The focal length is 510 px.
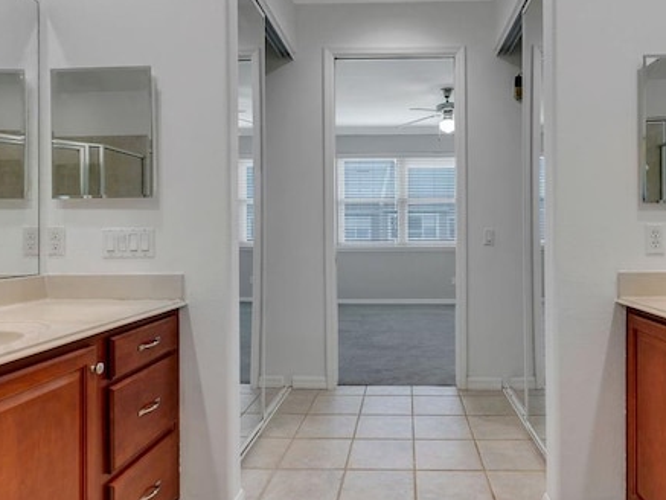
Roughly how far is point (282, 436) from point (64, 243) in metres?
1.49

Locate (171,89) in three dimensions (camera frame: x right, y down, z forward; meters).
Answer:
(-0.61, -0.62, 2.03)

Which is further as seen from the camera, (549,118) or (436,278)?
(436,278)

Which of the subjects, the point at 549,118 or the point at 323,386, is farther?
the point at 323,386

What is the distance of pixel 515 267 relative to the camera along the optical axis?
11.0ft

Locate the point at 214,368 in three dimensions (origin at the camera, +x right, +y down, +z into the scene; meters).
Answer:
(-0.45, 0.45, 2.05)

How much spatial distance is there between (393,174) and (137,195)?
235 inches

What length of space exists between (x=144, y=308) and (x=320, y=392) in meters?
1.96

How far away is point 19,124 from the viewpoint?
2052 millimetres

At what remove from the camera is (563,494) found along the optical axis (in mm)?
1856

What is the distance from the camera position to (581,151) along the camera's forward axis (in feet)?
5.94

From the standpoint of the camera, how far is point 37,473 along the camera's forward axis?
4.52ft

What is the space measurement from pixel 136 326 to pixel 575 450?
5.35ft

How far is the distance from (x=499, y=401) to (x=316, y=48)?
2681 mm

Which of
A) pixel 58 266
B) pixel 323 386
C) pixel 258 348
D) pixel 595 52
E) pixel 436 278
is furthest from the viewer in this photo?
pixel 436 278

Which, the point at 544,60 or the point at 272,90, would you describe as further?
the point at 272,90

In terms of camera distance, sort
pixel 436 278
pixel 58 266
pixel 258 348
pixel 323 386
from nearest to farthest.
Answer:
pixel 58 266, pixel 258 348, pixel 323 386, pixel 436 278

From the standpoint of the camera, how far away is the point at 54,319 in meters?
1.71

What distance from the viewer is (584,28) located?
1794mm

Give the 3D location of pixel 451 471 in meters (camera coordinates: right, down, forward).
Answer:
(0.56, 1.03, 2.36)

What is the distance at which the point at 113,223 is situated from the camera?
2099 mm

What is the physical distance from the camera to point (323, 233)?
357 cm

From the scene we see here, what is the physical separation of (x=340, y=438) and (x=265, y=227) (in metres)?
1.42
